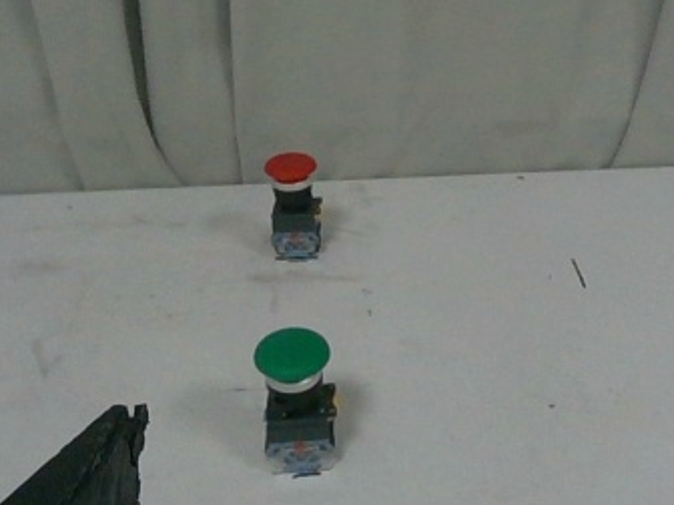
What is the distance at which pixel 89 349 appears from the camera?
541mm

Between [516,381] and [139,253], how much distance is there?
312mm

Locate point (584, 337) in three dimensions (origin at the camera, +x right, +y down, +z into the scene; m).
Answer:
(0.164, 0.056, 0.522)

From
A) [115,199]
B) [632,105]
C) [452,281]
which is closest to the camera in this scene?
[452,281]

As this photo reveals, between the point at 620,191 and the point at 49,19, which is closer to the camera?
the point at 49,19

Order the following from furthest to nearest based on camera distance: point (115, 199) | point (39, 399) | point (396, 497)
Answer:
point (115, 199) > point (39, 399) > point (396, 497)

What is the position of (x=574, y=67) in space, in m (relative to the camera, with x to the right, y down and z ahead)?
(0.195, -0.153, 0.644)

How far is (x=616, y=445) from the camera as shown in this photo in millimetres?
443

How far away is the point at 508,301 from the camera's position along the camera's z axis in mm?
560

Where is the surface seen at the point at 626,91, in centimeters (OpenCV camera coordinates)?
(24.4, -13.6, 65.9)

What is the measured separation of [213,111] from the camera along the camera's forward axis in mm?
670

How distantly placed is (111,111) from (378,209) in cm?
23.6

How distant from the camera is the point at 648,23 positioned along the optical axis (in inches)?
24.48

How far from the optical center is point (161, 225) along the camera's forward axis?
672mm

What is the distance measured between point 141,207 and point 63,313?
0.150 meters

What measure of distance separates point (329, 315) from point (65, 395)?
0.178 m

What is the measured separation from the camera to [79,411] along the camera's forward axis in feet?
1.612

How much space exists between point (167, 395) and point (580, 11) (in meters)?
0.420

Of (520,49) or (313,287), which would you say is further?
(520,49)

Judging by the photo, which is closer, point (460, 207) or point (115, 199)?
point (460, 207)

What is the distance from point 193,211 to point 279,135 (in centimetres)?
9.9

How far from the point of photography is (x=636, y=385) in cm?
48.2

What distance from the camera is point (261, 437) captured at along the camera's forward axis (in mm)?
464
